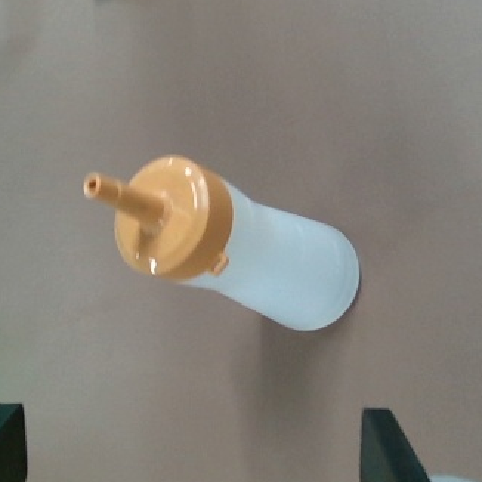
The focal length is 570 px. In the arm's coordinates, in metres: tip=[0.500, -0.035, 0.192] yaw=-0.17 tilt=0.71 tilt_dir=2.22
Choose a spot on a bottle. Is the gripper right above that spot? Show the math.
Bottle: pixel (188, 229)
Where the gripper would land: (400, 415)
Gap right in the image ~ -0.033 m
Gap up in the image ~ 0.073 m
Image right, in the arm's axes = (cos(yaw), sin(yaw)) = (cos(-0.17), sin(-0.17)) = (0.986, -0.169)
Image up, in the arm's axes = (-sin(yaw), cos(yaw)) = (0.169, 0.986)
Move = gap right * image right + gap up * image up = -0.033 * (0.986, -0.169) + 0.073 * (0.169, 0.986) = (-0.020, 0.078) m
Target = tip + move = (0.500, -0.035) + (-0.020, 0.078) = (0.480, 0.043) m
Distance to move = sqrt((-0.020)**2 + 0.078**2) = 0.081 m
Lined up (within 0.02 m)? 0.081 >= 0.02, so no
